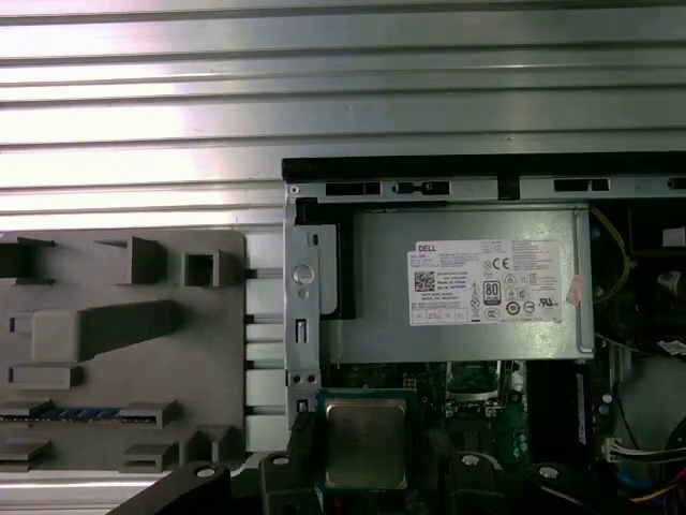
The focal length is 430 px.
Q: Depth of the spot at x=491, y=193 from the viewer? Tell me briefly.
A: I'd say 20.8cm.
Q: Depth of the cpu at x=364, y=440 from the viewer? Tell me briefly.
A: I'd say 15.3cm.
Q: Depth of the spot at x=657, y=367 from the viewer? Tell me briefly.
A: I'd say 36.2cm.
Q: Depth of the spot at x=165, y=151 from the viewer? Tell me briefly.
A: I'd say 38.3cm.
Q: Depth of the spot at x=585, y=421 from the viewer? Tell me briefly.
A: I'd say 32.4cm.
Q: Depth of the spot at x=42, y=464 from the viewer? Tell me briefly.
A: I'd say 36.5cm.
